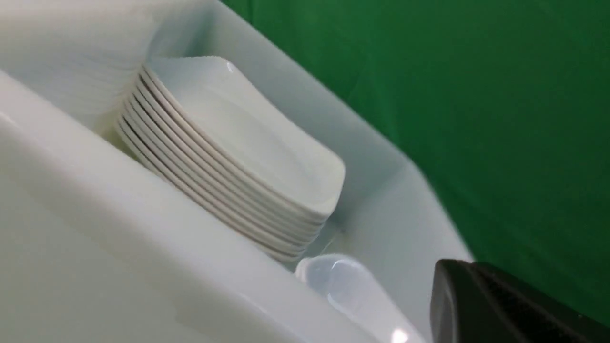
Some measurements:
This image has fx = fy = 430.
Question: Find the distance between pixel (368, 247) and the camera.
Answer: That's 23.0 in.

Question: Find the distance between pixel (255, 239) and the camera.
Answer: That's 16.7 in.

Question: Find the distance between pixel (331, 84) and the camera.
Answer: That's 25.6 in.

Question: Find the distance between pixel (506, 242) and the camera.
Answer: That's 29.5 in.

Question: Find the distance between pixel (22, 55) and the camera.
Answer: That's 9.4 in.

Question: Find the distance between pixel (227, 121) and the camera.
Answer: That's 17.2 in.

